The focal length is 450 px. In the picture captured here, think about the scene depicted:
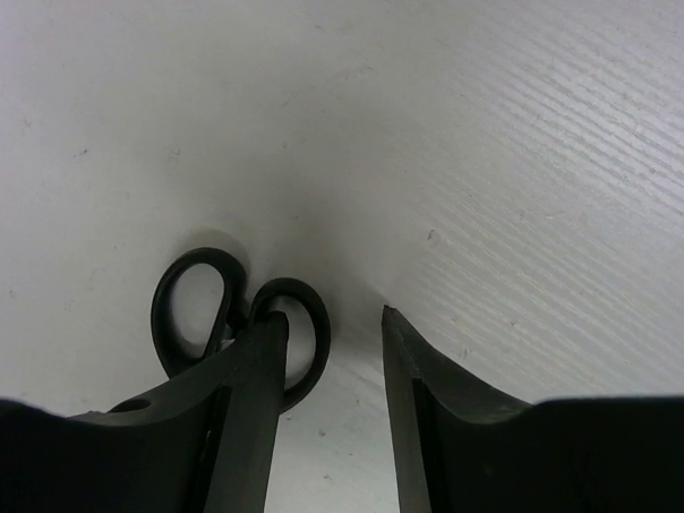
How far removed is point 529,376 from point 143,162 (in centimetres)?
14.8

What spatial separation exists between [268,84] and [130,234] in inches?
2.87

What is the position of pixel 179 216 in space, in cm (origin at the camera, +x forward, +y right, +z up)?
(15.5, -5.6, 1.4)

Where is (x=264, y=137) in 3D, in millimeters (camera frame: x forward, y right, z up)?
(142, -24, 38)

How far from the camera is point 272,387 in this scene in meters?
0.118

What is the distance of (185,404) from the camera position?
73 mm

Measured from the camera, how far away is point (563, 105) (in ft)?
0.408

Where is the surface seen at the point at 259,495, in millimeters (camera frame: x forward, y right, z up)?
(103, -19, -56)

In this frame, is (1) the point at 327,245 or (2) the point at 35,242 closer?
(1) the point at 327,245

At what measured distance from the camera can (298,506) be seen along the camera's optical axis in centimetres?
17.8

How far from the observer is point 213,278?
0.158 meters

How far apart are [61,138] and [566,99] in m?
0.163

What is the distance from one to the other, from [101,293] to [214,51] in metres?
0.097

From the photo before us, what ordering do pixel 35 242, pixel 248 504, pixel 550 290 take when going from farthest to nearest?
pixel 35 242 > pixel 550 290 > pixel 248 504

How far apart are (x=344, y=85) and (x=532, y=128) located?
56 millimetres

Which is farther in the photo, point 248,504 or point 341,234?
point 341,234

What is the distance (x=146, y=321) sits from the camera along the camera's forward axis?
0.168m

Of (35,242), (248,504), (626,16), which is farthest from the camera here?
(35,242)

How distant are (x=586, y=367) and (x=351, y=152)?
0.102 metres

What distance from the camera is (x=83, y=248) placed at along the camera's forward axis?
0.165 metres

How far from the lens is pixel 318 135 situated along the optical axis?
0.139m

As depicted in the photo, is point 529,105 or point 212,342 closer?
point 529,105

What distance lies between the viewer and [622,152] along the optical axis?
0.409 ft
